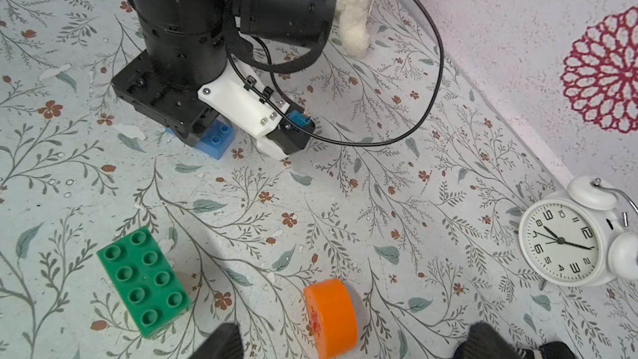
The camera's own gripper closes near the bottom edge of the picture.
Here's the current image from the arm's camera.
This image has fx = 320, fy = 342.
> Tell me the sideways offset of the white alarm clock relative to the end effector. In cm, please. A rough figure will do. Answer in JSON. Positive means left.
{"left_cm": -27}
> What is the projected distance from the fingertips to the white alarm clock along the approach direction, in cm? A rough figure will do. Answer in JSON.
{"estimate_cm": 25}
